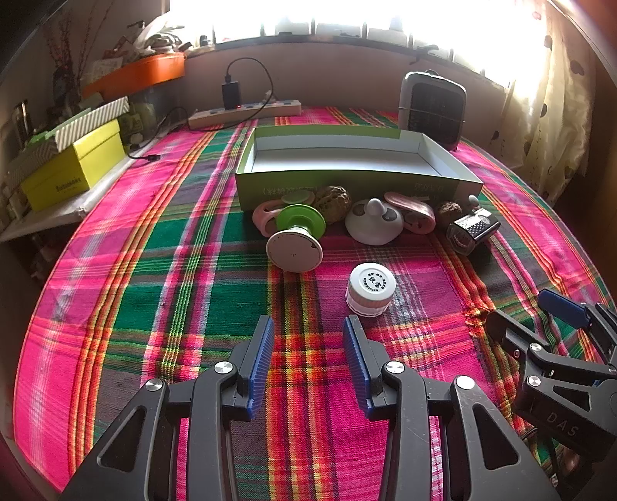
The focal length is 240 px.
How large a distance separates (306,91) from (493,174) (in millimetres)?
504

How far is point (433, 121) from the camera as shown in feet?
0.993

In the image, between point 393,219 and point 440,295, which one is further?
point 393,219

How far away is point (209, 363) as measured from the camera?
0.366 ft

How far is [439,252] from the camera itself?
16.9 cm

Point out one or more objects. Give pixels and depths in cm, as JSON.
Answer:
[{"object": "green-and-white spool", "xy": [295, 241], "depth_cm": 13.5}, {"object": "small heater", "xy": [432, 108], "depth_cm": 28.7}, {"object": "open green-and-white box", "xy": [347, 185], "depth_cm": 18.3}, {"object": "white jar", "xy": [371, 289], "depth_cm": 12.4}, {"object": "charger", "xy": [231, 96], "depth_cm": 41.2}]

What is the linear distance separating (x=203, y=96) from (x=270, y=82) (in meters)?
0.196

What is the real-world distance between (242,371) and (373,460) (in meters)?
0.076

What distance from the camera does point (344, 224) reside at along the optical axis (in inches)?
7.40

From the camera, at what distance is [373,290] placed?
0.123 m

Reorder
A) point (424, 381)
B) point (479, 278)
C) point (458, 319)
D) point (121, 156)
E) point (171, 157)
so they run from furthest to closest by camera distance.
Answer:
point (121, 156) > point (171, 157) > point (479, 278) > point (458, 319) > point (424, 381)

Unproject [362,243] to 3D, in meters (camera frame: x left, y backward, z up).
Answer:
(-0.040, -0.174, 0.014)

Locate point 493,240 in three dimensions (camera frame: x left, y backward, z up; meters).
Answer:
(-0.184, -0.183, 0.022)

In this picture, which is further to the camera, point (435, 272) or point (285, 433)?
point (435, 272)

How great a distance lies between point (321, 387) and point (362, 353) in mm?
37

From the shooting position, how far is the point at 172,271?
15.5 centimetres

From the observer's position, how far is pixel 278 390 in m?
0.104

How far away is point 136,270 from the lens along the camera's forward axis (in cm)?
15.4
